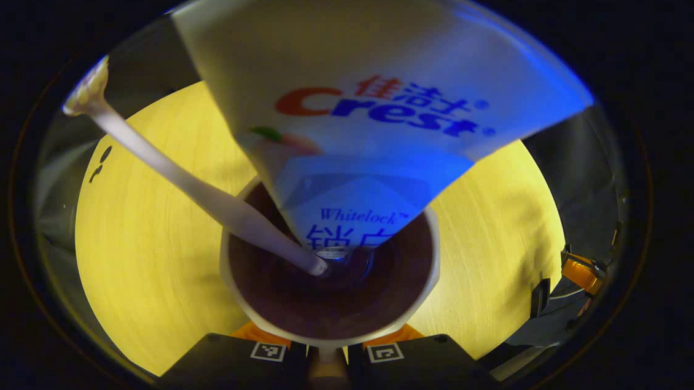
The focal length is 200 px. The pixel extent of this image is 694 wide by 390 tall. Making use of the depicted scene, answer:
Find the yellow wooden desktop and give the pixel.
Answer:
(146, 265)

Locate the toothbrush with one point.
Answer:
(195, 188)

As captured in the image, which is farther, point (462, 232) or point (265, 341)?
point (462, 232)

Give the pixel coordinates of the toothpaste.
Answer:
[367, 105]

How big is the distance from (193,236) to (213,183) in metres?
0.075

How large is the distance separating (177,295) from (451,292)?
320 millimetres

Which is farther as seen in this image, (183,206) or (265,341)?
(183,206)

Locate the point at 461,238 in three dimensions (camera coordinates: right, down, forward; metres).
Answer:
(0.142, 0.057, 0.206)

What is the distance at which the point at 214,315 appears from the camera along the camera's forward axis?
0.133 meters

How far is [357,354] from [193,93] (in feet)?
1.585

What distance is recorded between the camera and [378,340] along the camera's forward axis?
0.065 m

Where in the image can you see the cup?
(330, 295)

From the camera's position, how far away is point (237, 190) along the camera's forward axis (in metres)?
0.194

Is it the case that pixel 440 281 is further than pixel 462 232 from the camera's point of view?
No

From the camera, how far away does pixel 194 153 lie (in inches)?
8.07

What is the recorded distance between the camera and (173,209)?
0.563 ft

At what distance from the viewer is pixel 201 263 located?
155 mm

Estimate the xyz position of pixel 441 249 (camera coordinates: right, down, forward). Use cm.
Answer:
(10.8, 6.7, 19.7)

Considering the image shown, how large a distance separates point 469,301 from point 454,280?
0.047 m

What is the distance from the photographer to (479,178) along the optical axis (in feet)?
0.818

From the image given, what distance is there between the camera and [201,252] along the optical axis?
0.524ft
